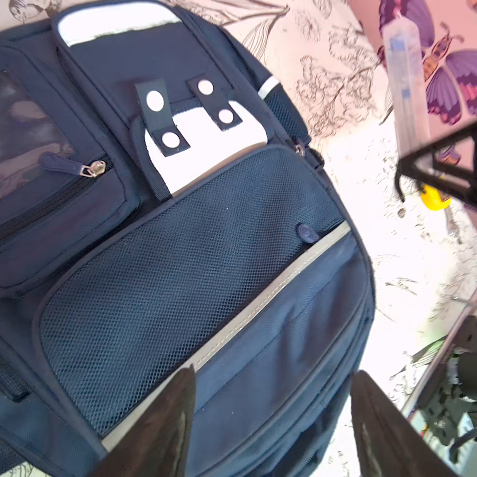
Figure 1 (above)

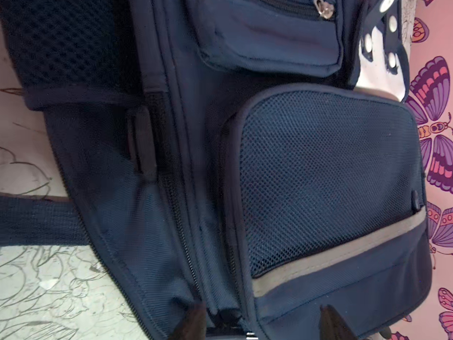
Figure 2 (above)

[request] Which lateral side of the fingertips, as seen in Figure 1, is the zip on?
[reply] left
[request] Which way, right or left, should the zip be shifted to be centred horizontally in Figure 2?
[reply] left
